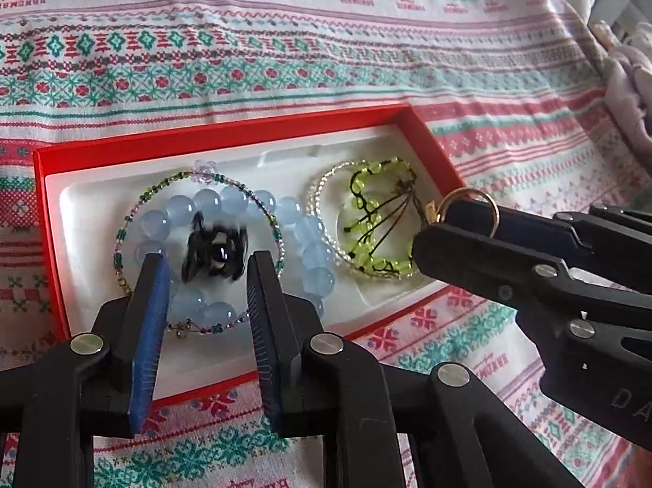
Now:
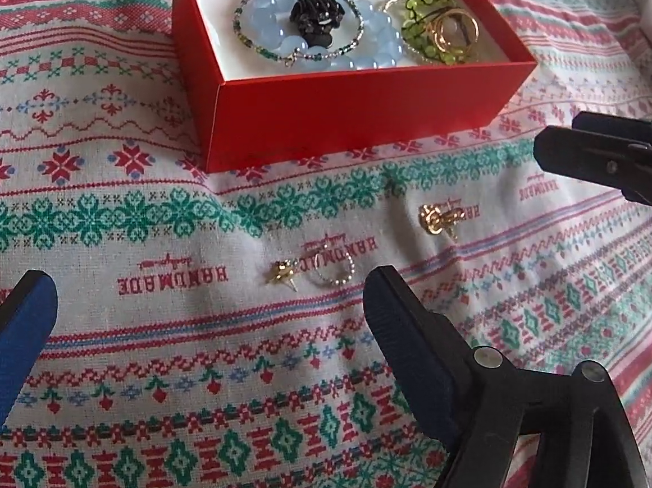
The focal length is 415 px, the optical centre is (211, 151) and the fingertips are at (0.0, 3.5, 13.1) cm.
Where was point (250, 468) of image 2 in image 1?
out of view
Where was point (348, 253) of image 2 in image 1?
out of view
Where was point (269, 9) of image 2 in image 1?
[159, 237]
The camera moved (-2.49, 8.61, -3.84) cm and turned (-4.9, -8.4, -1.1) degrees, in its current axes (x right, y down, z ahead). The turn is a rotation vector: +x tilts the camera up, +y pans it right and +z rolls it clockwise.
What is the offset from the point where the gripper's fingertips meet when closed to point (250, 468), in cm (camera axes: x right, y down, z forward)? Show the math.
Same point in image 1: out of view, so can't triangulate
Depth ~ 11.2 cm
Right of the camera ~ 1.3 cm
Down from the camera ~ 11.0 cm
Offset = (right, down, depth) - fingertips = (1.3, 11.0, 11.2) - (0.0, 3.5, 13.1) = (1.3, 7.5, -1.9) cm
Between the fingers? no
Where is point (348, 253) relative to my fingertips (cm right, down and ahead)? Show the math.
Same point in image 1: out of view, so can't triangulate
Depth ~ 16.9 cm
Right of the camera ~ 5.9 cm
Down from the camera ~ 4.4 cm
Offset = (right, down, depth) - fingertips = (5.9, 4.4, 16.9) - (0.0, 3.5, 13.1) = (5.9, 0.9, 3.8) cm
Between the fingers? no
